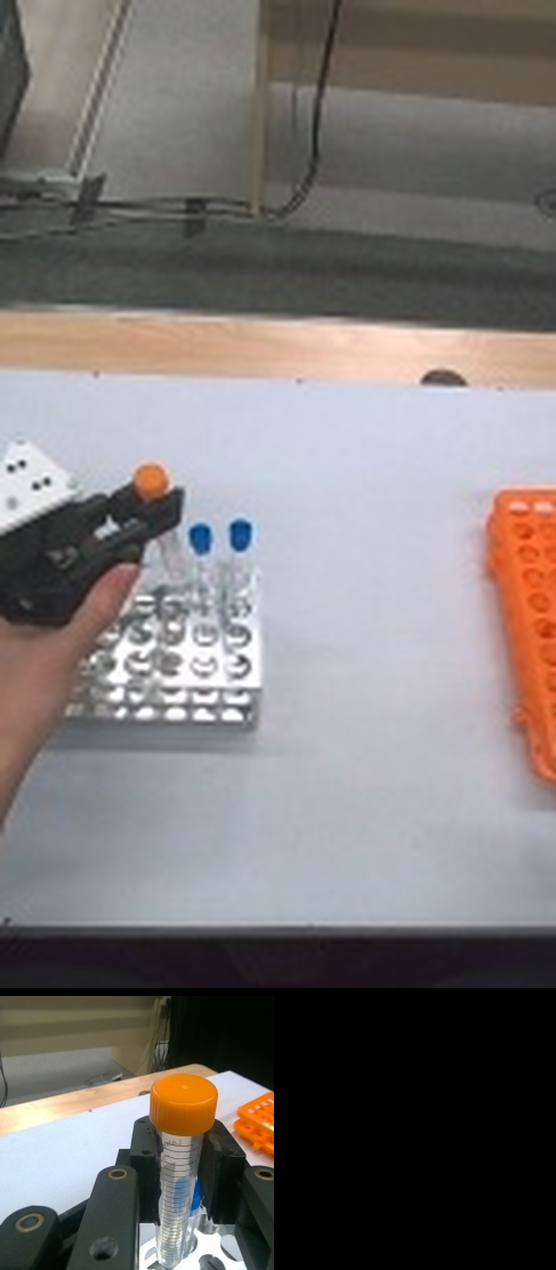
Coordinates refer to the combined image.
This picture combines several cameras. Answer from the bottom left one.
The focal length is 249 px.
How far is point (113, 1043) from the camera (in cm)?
171.6
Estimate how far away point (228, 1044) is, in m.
1.309
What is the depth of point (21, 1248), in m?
0.051
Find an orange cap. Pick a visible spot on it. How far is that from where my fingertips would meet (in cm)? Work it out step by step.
Where the fingertips would meet: at (172, 1137), depth ~ 11.2 cm
Orange cap: at (183, 1105), depth ~ 7.8 cm
Ahead = object depth - fingertip depth = 7.8 - 11.2 = -3.4 cm
Right of the fingertips ~ 0.0 cm
Down from the fingertips ~ -1.1 cm
Distance = sqrt(ahead**2 + right**2 + down**2) = sqrt((-3.4)**2 + 0.0**2 + (-1.1)**2) = 3.6 cm
